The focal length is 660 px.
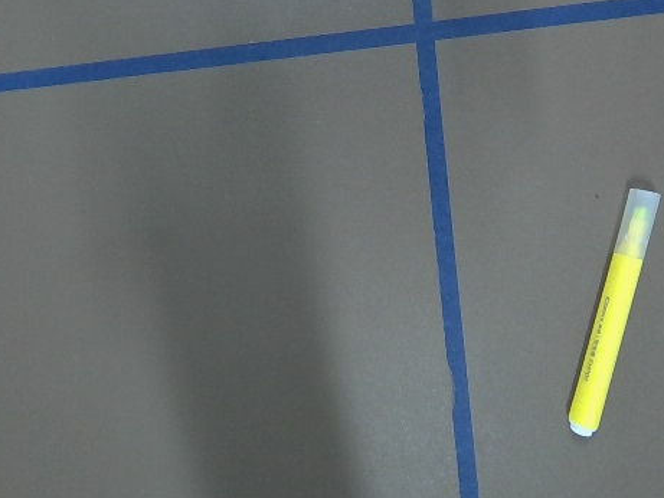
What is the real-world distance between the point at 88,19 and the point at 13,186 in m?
0.103

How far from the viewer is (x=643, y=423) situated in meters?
0.362

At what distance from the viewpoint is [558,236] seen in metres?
0.355

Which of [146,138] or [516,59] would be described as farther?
[146,138]

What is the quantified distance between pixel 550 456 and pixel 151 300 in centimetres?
23.8

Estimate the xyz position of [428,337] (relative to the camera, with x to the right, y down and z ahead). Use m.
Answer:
(0.053, 0.049, 0.368)

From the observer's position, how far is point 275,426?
38.1cm

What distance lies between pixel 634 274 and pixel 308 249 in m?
0.173

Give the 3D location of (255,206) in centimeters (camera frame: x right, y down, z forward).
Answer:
(-4.2, -2.4, 36.8)

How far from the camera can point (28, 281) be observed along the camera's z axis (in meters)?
0.385

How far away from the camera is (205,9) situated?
359mm

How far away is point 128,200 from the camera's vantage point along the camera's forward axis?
0.374m

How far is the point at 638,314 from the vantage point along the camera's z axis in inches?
14.02

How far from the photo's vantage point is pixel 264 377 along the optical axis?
14.90 inches

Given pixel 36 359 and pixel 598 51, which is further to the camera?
pixel 36 359

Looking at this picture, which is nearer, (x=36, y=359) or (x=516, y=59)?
(x=516, y=59)

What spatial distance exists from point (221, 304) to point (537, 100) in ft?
0.677

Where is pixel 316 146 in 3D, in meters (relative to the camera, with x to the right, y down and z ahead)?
(-0.009, -0.056, 0.362)

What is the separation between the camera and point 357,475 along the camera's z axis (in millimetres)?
380

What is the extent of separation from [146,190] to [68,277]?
0.067 meters

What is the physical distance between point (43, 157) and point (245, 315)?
144 mm
